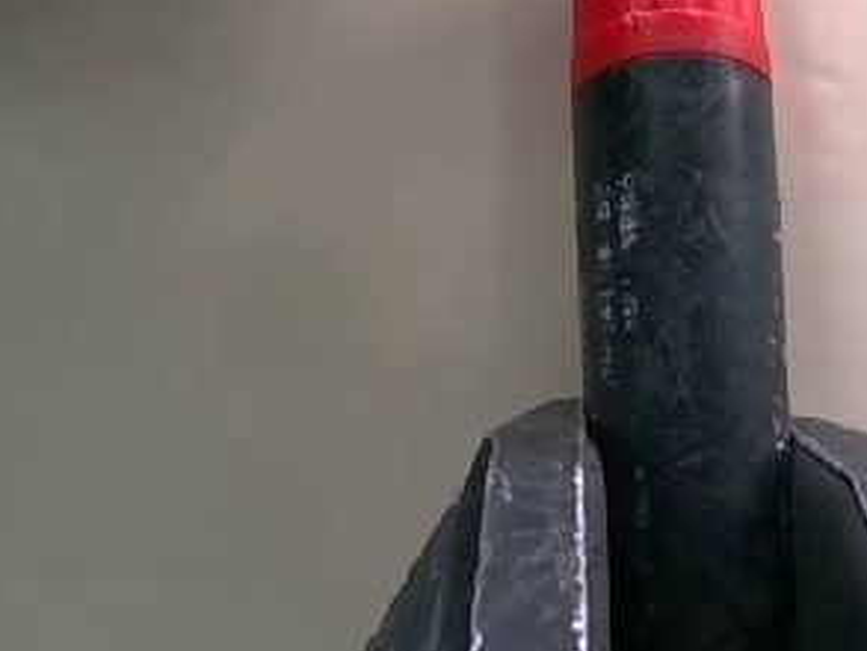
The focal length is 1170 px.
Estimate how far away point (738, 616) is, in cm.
8.4
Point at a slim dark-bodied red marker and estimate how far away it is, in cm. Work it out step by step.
Position in the image: (676, 158)
Endpoints: (586, 392), (784, 380)
Size in the image = sqrt((784 - 586)^2 + (392 - 380)^2) = 198 px
Actual size: about 1.6 cm
Distance from the camera = focal length * actual size / size in the image = 1170 * 1.6 / 198 = 9.5 cm
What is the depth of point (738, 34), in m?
0.099
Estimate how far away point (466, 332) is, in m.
0.112
